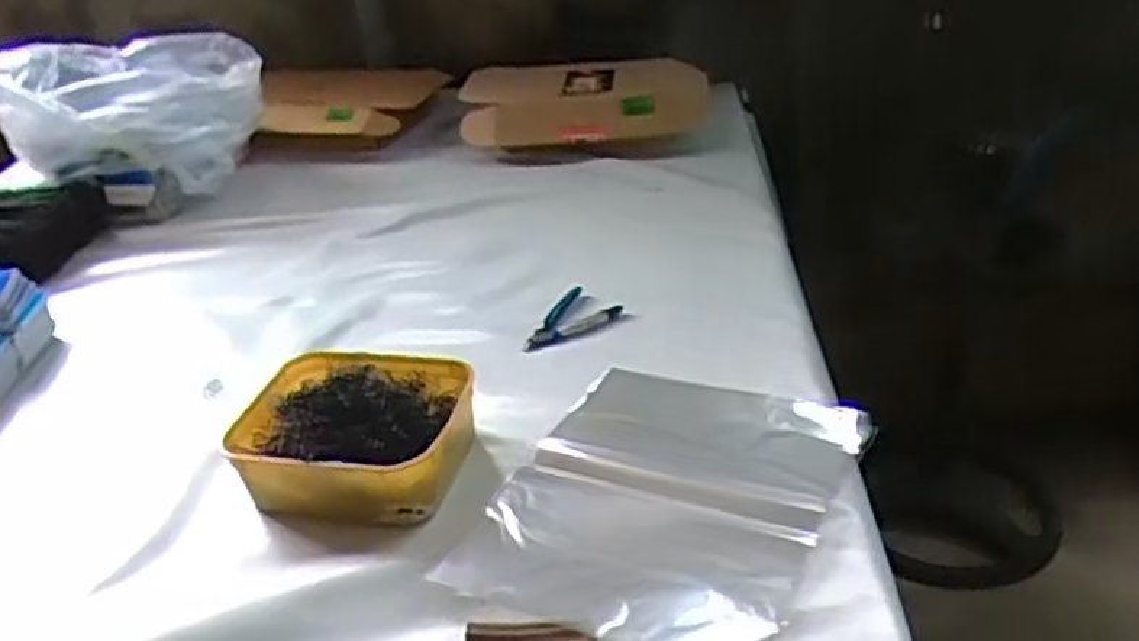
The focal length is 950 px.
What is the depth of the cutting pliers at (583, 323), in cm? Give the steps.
Edge pixels: (525, 352), (621, 304)
Real span parallel to the image plane ≈ 11.6 cm
Span in pixels = √((621 − 525)² + (352 − 304)²) = 107 px
Depth = focal length × real span ÷ span in pixels = 950 × 11.6 ÷ 107 = 103.0 cm
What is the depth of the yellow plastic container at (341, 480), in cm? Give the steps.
Edge pixels: (223, 437), (475, 437)
Real span parallel to the image plane ≈ 22.4 cm
Span in pixels = 475 − 223 = 252 px
Depth = focal length × real span ÷ span in pixels = 950 × 22.4 ÷ 252 = 84.4 cm
